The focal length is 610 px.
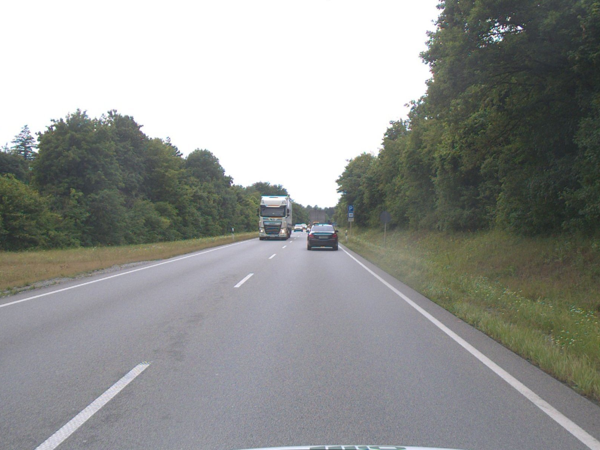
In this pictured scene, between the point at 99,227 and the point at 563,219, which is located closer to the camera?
the point at 563,219

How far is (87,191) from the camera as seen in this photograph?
52253mm

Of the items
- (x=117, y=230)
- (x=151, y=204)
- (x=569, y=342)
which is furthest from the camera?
(x=151, y=204)

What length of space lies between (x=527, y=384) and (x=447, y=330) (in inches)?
118

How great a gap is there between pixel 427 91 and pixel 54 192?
38411mm

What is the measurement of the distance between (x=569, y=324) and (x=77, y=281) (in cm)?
1252

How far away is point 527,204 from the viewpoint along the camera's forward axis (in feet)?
66.5

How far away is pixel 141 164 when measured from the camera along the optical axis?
67.5 m

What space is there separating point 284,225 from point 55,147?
2084cm

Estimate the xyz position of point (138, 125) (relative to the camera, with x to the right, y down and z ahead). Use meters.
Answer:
(-19.29, -11.42, 73.40)

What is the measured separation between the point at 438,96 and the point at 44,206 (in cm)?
3248

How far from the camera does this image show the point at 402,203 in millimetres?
48002

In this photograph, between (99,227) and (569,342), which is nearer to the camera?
(569,342)

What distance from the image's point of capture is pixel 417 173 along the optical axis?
1507 inches

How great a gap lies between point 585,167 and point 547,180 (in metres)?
1.71

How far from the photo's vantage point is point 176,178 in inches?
2823

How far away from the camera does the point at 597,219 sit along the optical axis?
16.0 meters

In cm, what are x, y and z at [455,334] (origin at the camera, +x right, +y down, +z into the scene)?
(218, 146, 844)

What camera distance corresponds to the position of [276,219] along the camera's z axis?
57.5 m

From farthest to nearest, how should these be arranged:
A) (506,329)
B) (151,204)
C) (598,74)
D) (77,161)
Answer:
(151,204), (77,161), (598,74), (506,329)

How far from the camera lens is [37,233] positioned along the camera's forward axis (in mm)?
42240

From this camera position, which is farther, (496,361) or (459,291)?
(459,291)

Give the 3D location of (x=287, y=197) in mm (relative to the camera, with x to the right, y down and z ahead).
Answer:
(-1202, -2601, 60402)
